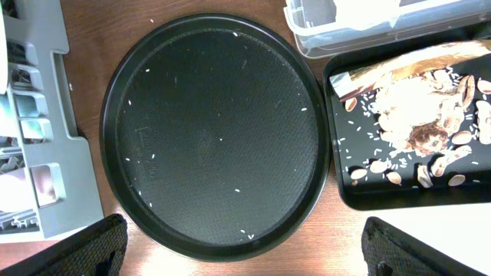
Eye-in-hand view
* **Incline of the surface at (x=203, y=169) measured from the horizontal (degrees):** 0
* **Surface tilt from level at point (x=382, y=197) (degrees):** 74
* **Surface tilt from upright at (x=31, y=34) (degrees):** 3
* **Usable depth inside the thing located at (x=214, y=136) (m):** 0.015
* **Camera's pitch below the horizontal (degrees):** 74
